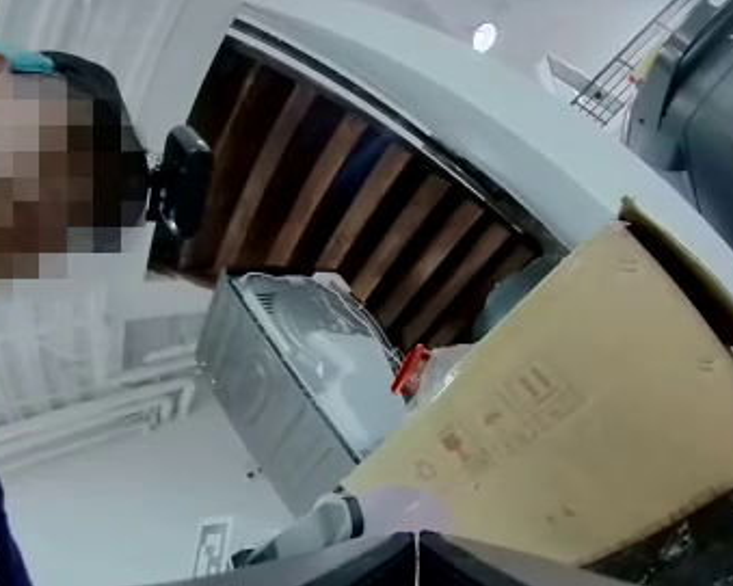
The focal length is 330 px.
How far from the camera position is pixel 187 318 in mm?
2245

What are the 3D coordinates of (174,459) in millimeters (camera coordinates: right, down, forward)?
(-1519, 1185, 2147)

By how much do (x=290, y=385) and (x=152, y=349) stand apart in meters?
1.625

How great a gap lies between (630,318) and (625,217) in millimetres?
98

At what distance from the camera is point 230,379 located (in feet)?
3.821

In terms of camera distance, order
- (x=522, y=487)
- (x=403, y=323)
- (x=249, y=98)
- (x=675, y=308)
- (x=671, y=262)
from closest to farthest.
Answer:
(x=675, y=308) < (x=671, y=262) < (x=522, y=487) < (x=249, y=98) < (x=403, y=323)

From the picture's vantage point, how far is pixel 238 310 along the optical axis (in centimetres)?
109.6

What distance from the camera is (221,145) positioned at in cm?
151.1

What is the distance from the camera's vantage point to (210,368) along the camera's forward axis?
1.257 m

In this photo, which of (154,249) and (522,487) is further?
(154,249)

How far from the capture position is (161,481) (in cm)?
197.9

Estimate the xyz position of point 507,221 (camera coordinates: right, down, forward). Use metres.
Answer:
(0.842, -0.463, 1.902)

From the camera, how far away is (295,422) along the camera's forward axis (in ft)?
3.119

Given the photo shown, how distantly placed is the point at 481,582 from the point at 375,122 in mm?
1744

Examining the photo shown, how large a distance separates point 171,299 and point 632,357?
2.183m

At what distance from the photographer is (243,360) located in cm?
109.8

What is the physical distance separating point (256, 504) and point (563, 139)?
9.159ft

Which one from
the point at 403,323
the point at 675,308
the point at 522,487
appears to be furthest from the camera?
the point at 403,323

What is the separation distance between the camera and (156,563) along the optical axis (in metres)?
1.533

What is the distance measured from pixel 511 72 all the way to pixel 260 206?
1.458 meters

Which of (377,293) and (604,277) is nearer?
(604,277)

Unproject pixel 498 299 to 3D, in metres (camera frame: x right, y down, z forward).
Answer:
(0.500, 0.013, 1.186)
